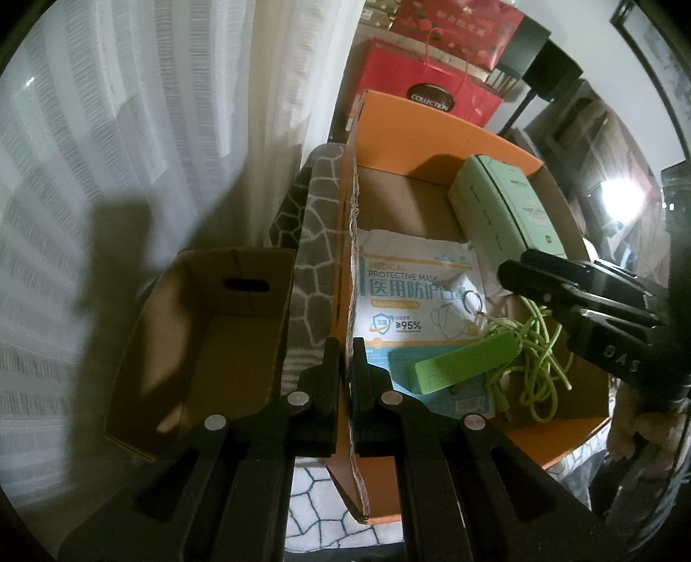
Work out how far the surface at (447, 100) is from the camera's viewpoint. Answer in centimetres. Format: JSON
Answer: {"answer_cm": 46.6}
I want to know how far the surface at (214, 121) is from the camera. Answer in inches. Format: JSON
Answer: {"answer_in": 8.1}
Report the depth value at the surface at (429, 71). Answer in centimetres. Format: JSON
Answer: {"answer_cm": 40.3}
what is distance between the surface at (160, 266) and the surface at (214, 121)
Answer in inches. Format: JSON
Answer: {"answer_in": 8.5}
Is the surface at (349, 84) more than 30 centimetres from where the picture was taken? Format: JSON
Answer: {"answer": true}
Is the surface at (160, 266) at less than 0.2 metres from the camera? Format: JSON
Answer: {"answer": false}
